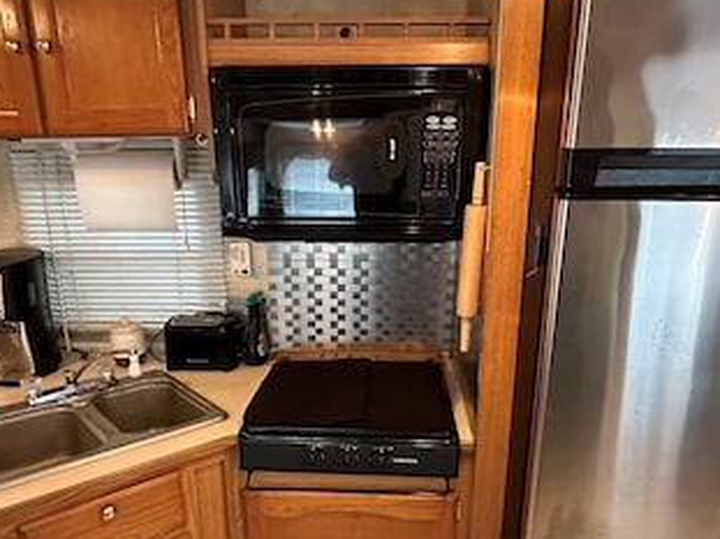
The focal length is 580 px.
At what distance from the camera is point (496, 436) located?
1.43 m

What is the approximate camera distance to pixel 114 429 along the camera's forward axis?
5.07 ft

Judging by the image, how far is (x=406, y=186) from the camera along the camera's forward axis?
1.54 metres

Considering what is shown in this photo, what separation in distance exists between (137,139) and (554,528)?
5.28 feet

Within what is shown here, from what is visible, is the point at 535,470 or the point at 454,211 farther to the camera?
the point at 454,211

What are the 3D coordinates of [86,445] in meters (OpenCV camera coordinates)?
(-0.78, 0.51, 1.60)

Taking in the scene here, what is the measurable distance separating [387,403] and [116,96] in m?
1.12

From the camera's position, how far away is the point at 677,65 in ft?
3.59

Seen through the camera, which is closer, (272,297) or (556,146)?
(556,146)

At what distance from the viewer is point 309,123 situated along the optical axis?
154 centimetres

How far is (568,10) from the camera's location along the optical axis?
1.19 meters

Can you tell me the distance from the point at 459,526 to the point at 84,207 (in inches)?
60.6

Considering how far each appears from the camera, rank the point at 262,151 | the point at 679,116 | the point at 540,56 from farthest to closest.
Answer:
the point at 262,151, the point at 540,56, the point at 679,116

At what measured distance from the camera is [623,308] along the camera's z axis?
1150 millimetres

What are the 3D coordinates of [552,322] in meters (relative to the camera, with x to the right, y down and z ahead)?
(0.39, 0.12, 1.17)

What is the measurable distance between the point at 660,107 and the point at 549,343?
48 cm

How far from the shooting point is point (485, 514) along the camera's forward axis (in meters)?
1.47

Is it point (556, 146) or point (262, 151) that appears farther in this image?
point (262, 151)

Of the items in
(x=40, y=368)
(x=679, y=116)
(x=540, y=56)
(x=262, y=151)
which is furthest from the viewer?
(x=40, y=368)

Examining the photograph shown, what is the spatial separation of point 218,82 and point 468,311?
2.81 ft

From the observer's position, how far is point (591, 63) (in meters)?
1.11

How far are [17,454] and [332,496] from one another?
0.90m

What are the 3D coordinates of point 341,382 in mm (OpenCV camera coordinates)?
(-59, 363, 1748)
